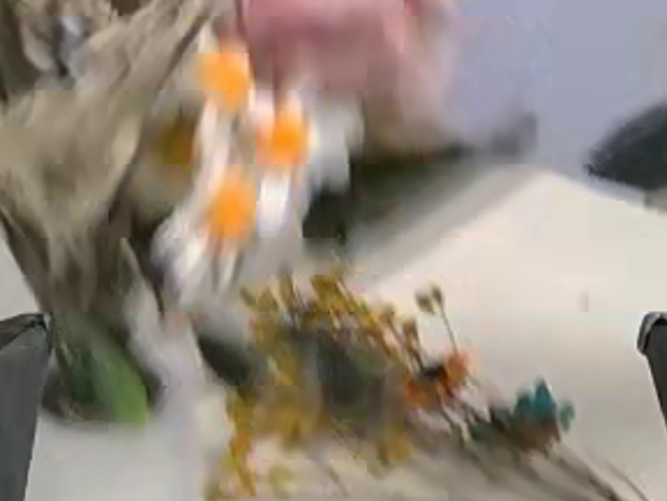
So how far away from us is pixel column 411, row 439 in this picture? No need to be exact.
The range from the camera to pixel column 411, row 439 is 419 millimeters.
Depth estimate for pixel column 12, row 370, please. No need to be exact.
Relative to the camera, pixel column 12, row 370 sits at a depth of 86 millimeters.
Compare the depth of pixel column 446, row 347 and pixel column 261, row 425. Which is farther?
In this photo, of pixel column 446, row 347 and pixel column 261, row 425, the more distant one is pixel column 446, row 347.
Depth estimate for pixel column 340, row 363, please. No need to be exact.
Seen from the camera, pixel column 340, row 363 lies at a depth of 406 millimeters.
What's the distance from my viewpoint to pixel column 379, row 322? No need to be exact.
The distance between the lens and pixel column 379, row 322 is 413 millimeters.
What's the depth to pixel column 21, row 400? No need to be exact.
Looking through the camera, pixel column 21, row 400 is about 89 millimeters away.
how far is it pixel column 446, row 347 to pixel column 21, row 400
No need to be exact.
The segment joining pixel column 446, row 347 and pixel column 21, row 400 has a length of 447 millimeters.
